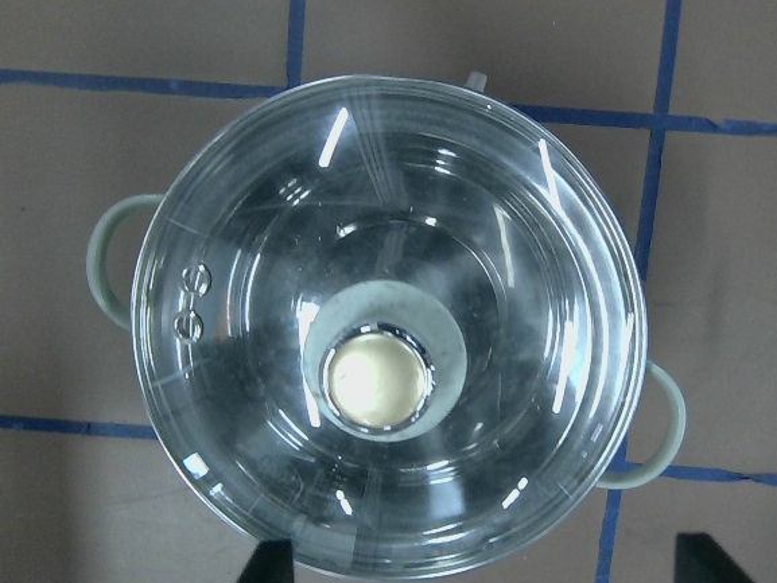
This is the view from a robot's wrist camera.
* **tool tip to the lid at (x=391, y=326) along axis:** 8 cm
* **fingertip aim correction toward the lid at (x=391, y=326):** 3 cm to the left and 5 cm up
